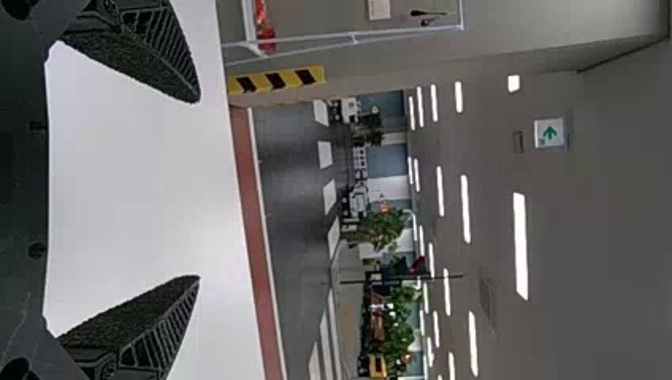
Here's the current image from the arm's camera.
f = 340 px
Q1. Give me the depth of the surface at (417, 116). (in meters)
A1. 8.37 meters

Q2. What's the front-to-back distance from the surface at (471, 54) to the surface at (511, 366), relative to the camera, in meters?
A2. 2.82 meters

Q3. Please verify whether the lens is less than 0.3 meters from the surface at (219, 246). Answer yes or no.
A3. no

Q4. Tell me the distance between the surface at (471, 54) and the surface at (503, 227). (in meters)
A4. 3.38 meters

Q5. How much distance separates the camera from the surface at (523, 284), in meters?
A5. 4.10 meters

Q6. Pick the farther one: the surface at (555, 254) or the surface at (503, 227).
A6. the surface at (503, 227)

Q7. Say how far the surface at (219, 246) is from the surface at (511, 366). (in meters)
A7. 5.56 meters

